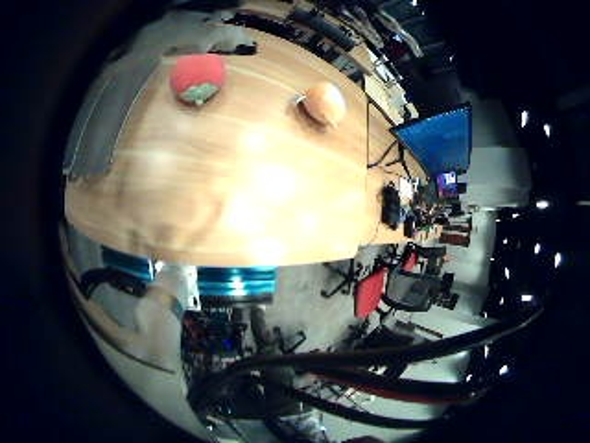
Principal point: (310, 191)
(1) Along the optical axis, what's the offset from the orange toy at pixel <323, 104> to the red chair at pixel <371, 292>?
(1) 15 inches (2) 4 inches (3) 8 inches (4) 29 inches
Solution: (4)
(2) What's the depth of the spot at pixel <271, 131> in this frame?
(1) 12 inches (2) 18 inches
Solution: (1)
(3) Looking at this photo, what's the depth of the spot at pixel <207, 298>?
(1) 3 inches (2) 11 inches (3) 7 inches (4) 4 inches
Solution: (2)
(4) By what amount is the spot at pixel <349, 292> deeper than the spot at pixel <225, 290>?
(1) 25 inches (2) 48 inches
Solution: (2)
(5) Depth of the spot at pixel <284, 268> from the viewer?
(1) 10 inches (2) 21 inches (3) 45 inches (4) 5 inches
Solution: (3)
